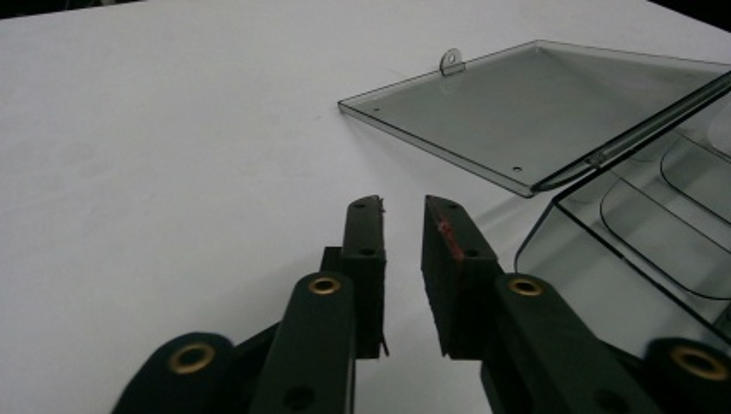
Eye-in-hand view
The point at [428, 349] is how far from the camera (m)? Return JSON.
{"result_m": 0.129}

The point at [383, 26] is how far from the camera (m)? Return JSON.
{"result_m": 0.284}

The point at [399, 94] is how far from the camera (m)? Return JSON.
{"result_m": 0.227}

